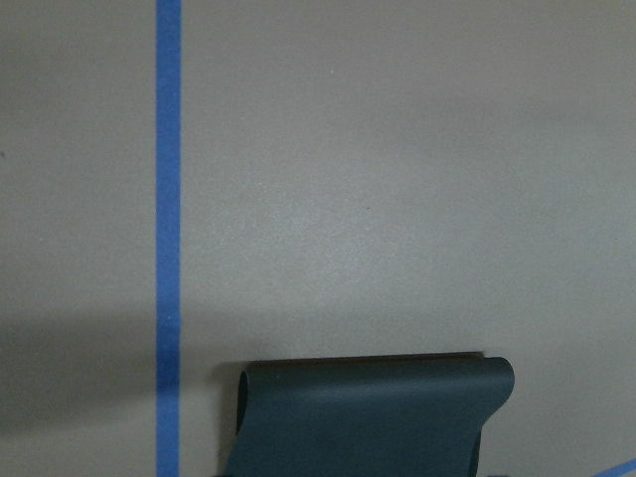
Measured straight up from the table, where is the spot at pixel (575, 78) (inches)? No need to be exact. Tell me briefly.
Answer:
Its height is 0 inches.
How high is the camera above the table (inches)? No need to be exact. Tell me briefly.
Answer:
The camera is at 8 inches.
